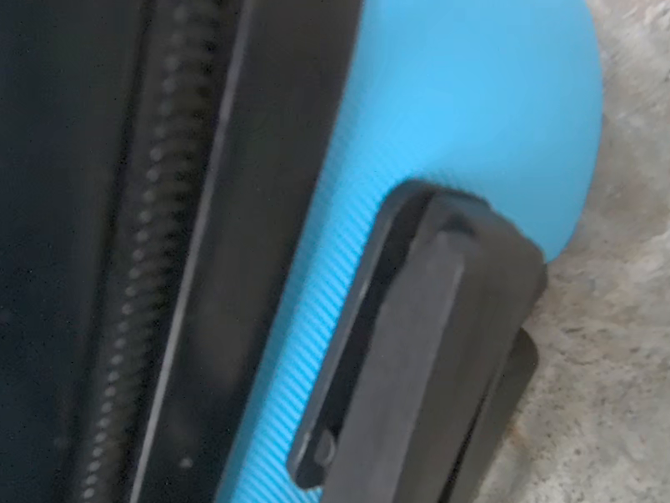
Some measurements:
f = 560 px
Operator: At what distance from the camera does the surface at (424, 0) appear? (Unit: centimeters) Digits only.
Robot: 7.1
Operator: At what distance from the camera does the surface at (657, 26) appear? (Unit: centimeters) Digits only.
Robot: 12.0
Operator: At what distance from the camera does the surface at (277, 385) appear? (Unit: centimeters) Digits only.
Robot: 7.5
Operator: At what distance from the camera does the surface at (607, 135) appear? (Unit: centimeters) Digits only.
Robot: 12.6
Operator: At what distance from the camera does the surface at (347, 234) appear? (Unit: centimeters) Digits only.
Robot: 7.3
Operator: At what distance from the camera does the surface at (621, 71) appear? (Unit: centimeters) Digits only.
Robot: 12.5
